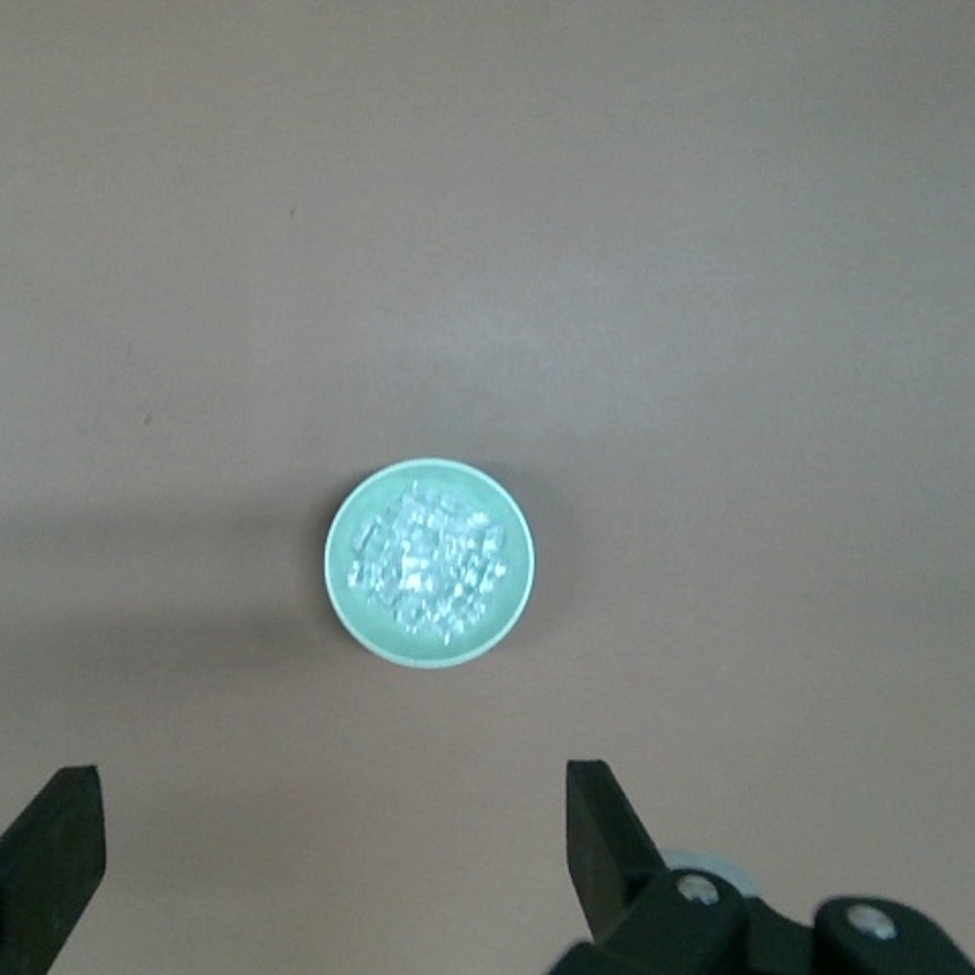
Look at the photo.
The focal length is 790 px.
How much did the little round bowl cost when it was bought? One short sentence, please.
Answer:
I can't tell the bowl's price from a photo.
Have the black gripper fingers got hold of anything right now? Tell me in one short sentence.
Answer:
No, the gripper isn't holding anything.
Relative to the hand, does the bowl at (429, 565) fall on the left or right?
Answer:
right
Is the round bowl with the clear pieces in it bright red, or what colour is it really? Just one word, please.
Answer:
Turquoise.
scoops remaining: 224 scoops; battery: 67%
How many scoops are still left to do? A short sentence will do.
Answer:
There are 224 scoops remaining.
